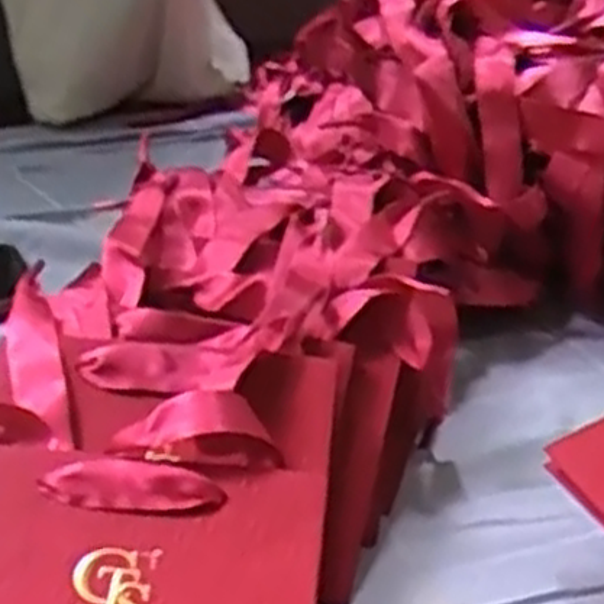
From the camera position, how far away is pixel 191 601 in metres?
0.36

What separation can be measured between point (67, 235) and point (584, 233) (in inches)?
12.00

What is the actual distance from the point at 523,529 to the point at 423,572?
0.05 meters

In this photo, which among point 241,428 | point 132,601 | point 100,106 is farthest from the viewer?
point 100,106

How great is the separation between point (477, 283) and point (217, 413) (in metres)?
0.21

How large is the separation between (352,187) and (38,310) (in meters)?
0.17

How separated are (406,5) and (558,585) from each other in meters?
0.37

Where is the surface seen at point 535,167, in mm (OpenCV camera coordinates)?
(126, -73, 584)

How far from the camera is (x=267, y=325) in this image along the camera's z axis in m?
0.43

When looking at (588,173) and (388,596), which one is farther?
(588,173)

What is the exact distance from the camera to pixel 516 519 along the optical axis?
45.7 cm

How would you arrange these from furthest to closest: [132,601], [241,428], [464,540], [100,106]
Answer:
[100,106]
[464,540]
[241,428]
[132,601]

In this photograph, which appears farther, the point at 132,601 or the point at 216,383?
the point at 216,383

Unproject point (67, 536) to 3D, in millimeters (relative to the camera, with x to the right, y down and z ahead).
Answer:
(-82, 82, 369)

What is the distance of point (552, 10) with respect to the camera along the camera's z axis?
27.86 inches

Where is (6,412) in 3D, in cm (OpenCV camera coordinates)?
(-11.4, 4.3, 40.9)

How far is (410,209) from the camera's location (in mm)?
540

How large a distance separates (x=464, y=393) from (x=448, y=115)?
0.16 m

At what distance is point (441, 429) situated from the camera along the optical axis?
1.654ft

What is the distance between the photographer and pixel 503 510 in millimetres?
461

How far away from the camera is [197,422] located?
395 mm

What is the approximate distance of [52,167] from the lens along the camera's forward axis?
78.7 centimetres
